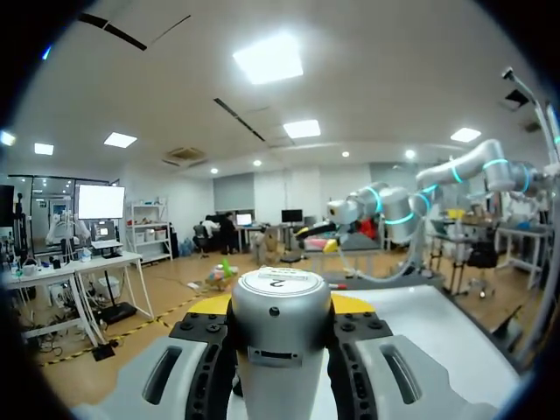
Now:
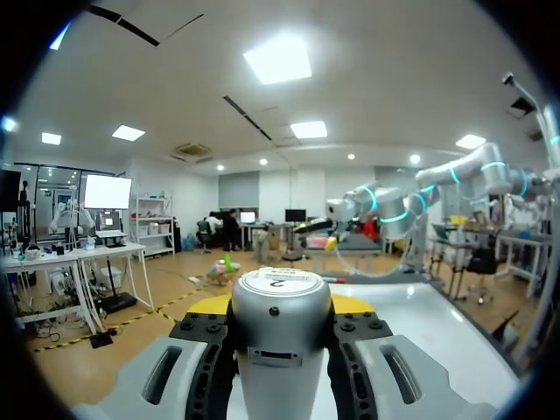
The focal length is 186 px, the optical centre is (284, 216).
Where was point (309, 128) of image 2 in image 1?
[302, 127]
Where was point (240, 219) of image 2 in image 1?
[236, 221]
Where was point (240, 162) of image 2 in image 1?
[234, 164]
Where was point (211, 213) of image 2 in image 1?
[207, 217]
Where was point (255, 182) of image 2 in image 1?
[250, 184]
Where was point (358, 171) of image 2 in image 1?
[353, 168]
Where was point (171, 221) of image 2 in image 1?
[167, 227]
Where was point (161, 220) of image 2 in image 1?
[157, 227]
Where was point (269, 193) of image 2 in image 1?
[265, 194]
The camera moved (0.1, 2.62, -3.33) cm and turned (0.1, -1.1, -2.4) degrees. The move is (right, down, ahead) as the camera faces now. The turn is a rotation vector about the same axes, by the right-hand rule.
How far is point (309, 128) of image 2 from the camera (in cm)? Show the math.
Match in image 1: (302, 127)
Lens distortion: too large to triangulate
Depth ≈ 308.1 cm
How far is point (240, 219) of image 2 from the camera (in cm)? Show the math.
Match in image 1: (236, 221)
Lens distortion: small
With the camera's turn undone = (236, 221) rotated by (-0.1, 1.1, 2.4) degrees = (240, 219)
Parallax in x = 240 - 240 = 0 px, too small to triangulate
Depth ≈ 519.0 cm
